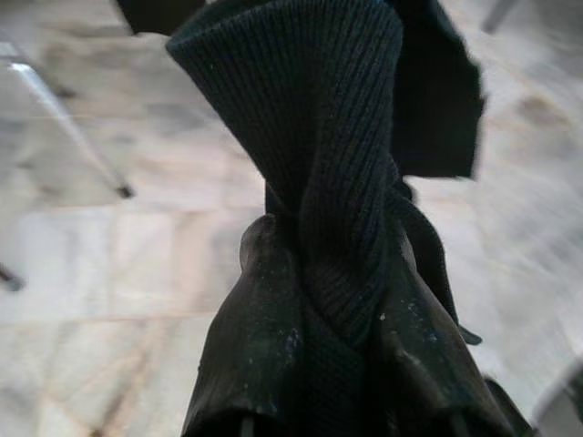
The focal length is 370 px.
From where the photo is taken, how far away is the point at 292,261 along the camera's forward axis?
0.216 feet

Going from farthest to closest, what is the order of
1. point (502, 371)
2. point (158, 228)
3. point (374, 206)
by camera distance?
1. point (158, 228)
2. point (502, 371)
3. point (374, 206)

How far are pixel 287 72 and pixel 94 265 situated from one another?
915mm

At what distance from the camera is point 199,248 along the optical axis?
85.1 cm

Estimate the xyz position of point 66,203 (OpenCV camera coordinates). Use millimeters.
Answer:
(-569, -40, 917)

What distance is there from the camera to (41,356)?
77.3cm

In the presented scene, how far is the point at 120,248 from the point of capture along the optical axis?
0.858 m

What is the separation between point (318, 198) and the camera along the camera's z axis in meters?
0.062

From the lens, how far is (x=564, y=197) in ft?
2.858

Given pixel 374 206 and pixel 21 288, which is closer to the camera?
pixel 374 206

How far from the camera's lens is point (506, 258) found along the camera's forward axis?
82.0cm

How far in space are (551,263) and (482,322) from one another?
0.214 m

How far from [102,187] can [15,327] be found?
0.363 metres

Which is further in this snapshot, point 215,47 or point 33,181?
point 33,181

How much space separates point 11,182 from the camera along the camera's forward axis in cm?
95.8

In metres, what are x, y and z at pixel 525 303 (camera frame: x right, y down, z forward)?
(0.489, 0.179, 0.783)

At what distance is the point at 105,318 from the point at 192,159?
0.426 metres

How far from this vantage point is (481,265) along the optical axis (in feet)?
2.676

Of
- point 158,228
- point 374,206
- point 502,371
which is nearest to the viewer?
point 374,206

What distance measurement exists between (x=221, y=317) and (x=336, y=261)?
0.83 inches

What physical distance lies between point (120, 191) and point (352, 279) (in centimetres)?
94.8

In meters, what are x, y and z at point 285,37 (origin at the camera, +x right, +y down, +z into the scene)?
(-0.002, -0.031, 0.062)

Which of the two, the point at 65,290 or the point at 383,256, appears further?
the point at 65,290
